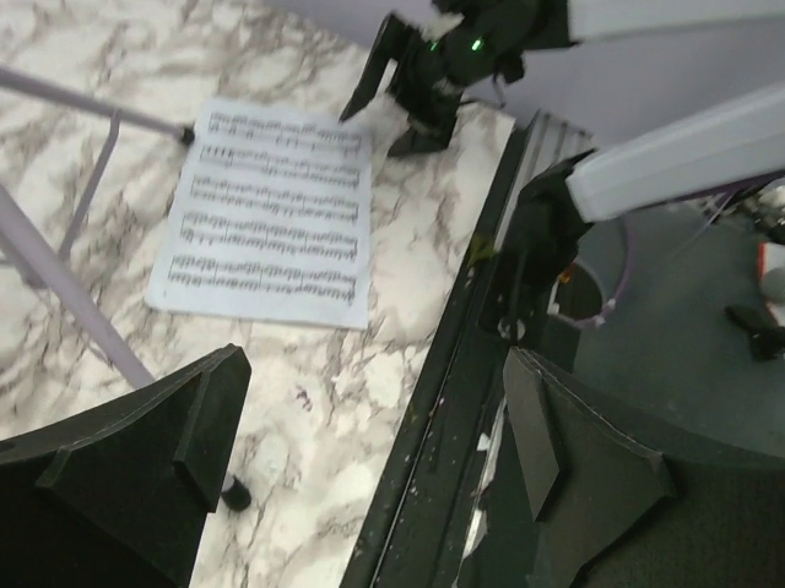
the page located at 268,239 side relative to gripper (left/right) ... Left.
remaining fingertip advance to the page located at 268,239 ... 0.292 m.
